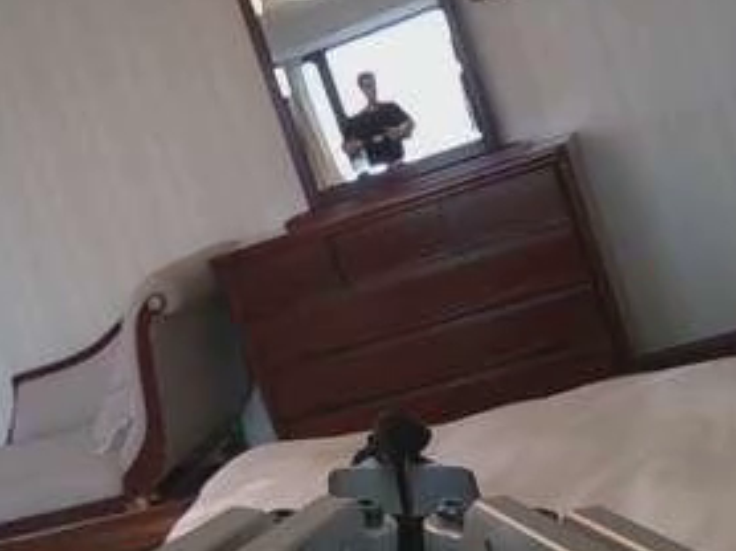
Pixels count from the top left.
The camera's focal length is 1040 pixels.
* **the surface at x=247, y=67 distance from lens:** 11.8 feet
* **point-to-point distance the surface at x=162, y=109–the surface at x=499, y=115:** 3.9 feet
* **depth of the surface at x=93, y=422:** 12.3 feet
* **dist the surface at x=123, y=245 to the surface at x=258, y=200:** 1.9 feet
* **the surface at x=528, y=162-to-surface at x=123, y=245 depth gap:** 2.9 feet
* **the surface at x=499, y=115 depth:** 11.2 feet
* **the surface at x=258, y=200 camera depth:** 12.1 feet
